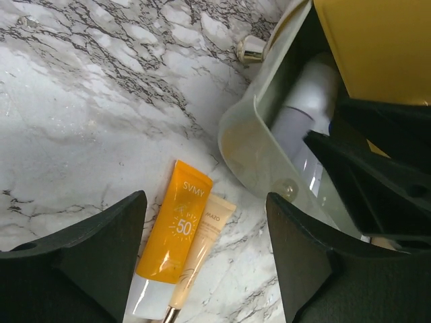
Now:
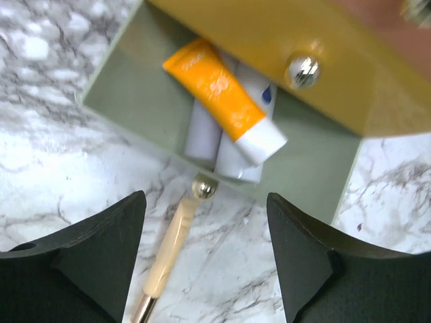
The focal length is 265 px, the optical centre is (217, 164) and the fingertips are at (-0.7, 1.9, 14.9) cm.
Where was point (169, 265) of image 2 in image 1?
[196, 275]
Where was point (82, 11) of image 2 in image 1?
out of view
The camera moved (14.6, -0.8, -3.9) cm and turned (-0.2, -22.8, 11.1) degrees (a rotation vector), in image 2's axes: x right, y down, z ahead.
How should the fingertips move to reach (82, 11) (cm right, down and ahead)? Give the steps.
Same point in image 1: out of view, so can't triangulate
Estimated depth ≈ 24.3 cm
Right of the camera ≈ -12.6 cm
Down from the camera ≈ -14.3 cm
Offset = (right, down, depth) - fingertips = (-12.6, -14.3, 24.3) - (-0.7, 1.9, 14.9) = (-11.9, -16.2, 9.4) cm
Between the fingers? no
